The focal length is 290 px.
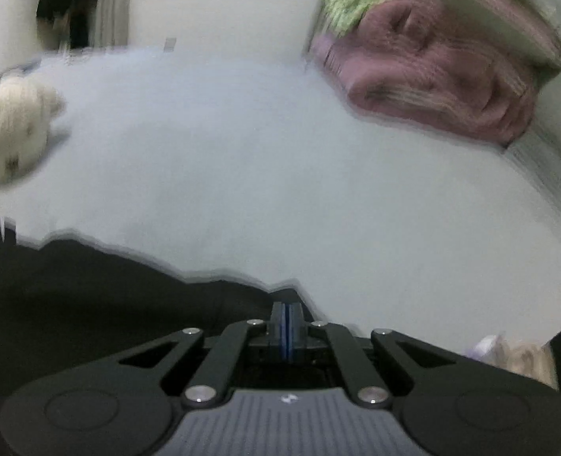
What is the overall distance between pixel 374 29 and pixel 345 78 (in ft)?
0.412

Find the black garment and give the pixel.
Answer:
(87, 292)

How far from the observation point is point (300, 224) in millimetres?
248

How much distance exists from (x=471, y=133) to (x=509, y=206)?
0.279m

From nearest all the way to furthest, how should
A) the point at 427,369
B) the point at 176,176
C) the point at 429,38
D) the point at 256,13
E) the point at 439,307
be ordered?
the point at 427,369, the point at 439,307, the point at 176,176, the point at 429,38, the point at 256,13

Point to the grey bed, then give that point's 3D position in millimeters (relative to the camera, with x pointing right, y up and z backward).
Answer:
(284,173), at (5, 59, -310)

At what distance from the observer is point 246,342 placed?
85 millimetres

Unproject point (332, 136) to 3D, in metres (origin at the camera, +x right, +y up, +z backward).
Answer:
(0.076, 0.136, -0.414)

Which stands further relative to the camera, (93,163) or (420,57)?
(420,57)

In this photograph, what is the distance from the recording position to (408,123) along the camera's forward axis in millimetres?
535

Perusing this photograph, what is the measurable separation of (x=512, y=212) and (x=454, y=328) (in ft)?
0.896

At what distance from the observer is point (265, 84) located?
603 mm

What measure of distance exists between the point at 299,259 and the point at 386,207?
126 millimetres

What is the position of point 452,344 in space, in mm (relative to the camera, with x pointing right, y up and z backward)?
(122, -82, -169)

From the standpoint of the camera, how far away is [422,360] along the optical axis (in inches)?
2.75

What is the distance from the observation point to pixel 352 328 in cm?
17.6

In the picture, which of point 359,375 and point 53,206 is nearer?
point 359,375

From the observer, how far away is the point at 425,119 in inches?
20.75

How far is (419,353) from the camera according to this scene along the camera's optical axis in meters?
0.072
